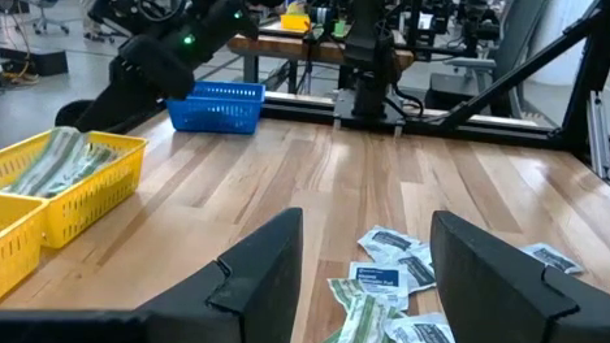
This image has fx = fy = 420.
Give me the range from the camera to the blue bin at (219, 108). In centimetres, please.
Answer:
about 66.1cm
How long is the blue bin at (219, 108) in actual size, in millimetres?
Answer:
about 143mm
